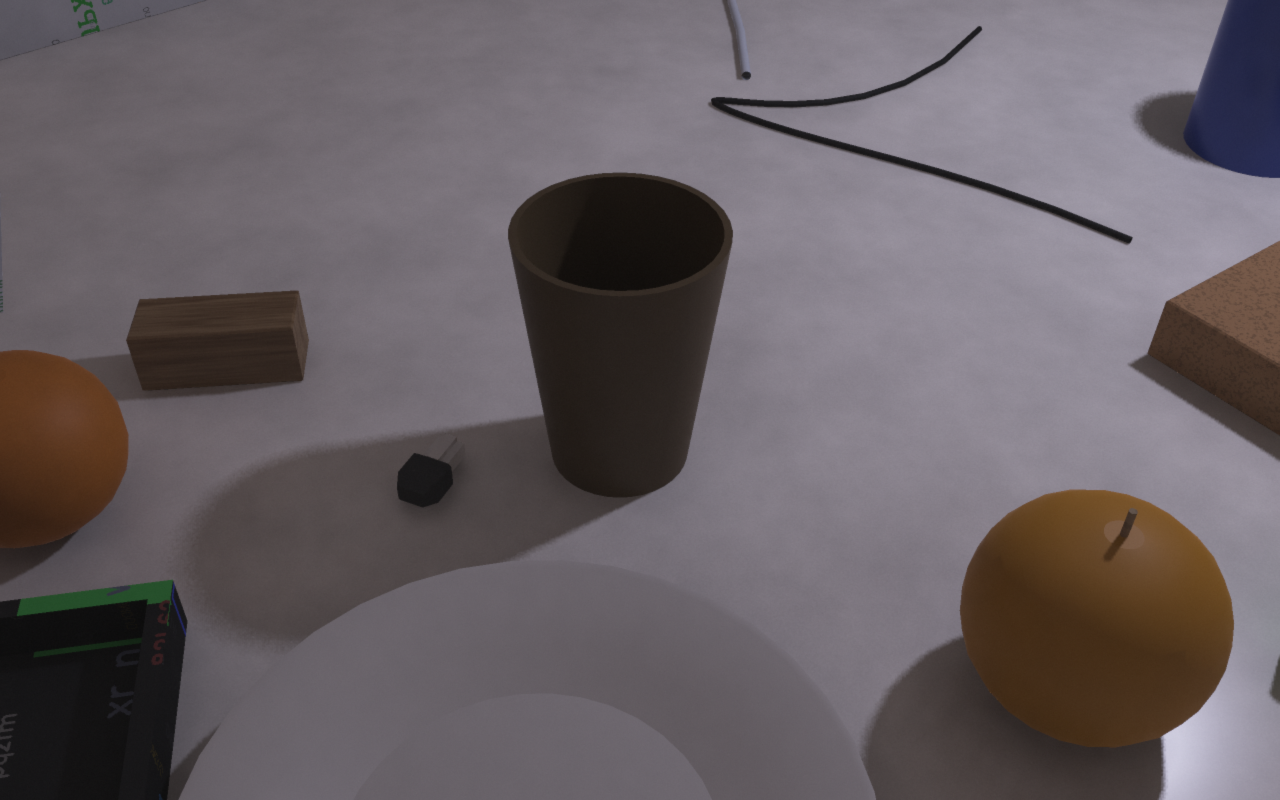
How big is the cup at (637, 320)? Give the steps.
Actual span ≈ 12.3 cm
Edge pixels: (608, 173), (670, 481)
Span in pixels = √((670 − 608)² + (481 − 173)²) = 314 px
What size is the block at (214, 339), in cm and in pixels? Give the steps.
Actual span ≈ 7.3 cm
Edge pixels: (128, 345), (307, 334)
Span in pixels = √((307 − 128)² + (345 − 334)²) = 179 px
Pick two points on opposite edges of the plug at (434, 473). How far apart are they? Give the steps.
Actual span ≈ 2.0 cm
Edge pixels: (412, 455), (450, 486)
Span in pixels = √((450 − 412)² + (486 − 455)²) = 49 px
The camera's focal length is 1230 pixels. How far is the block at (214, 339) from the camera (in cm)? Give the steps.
Distance = focal length × actual span ÷ span in pixels = 1230 × 7.3 ÷ 179 = 50.2 cm
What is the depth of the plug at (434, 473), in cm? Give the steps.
Distance = focal length × actual span ÷ span in pixels = 1230 × 2.0 ÷ 49 = 50.2 cm
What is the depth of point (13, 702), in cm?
40.7
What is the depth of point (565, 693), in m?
0.41
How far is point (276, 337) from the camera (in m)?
0.52
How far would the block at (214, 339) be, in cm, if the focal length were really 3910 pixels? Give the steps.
Distance = focal length × actual span ÷ span in pixels = 3910 × 7.3 ÷ 179 = 159.5 cm
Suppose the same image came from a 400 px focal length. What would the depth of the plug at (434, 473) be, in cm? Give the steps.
Distance = focal length × actual span ÷ span in pixels = 400 × 2.0 ÷ 49 = 16.3 cm
